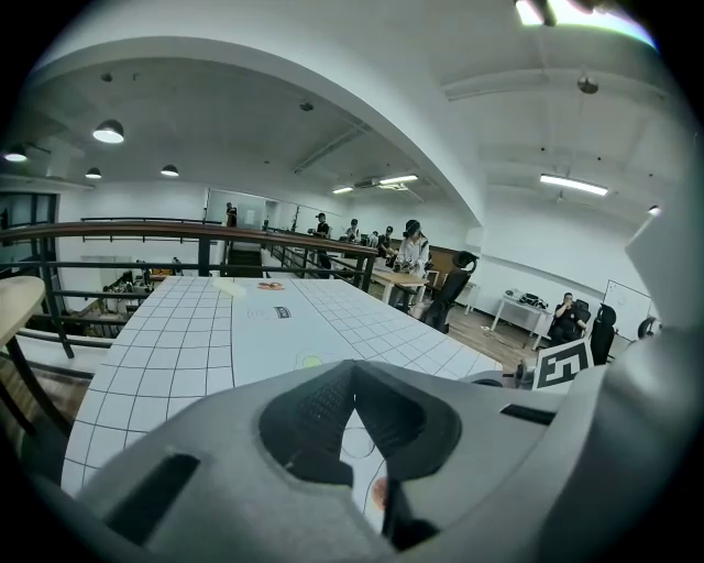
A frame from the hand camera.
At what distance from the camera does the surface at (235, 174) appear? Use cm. I'd estimate 399.9 centimeters.
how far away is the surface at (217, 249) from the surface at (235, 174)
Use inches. Roughly 100.8 inches in a straight line.
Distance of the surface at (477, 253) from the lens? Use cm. The surface at (477, 253) sits about 343.0 centimeters away.
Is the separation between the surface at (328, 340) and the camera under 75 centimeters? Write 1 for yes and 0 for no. 1
